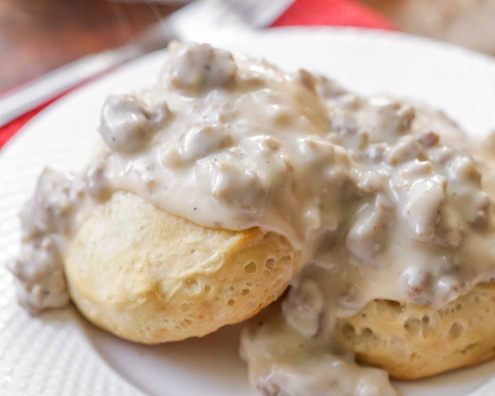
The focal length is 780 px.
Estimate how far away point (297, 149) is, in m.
0.237
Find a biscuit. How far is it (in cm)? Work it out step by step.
Location: (171, 271)
Edge pixels: (66, 265), (292, 277)
Size in the image = √((292 - 66)² + (277 - 265)²) = 226 px
Real size ≈ 6.8 cm
Depth = focal length · real size / size in the image = 780 · 6.8 / 226 = 23.5 cm
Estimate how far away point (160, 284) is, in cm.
23.4
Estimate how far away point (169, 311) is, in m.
0.235
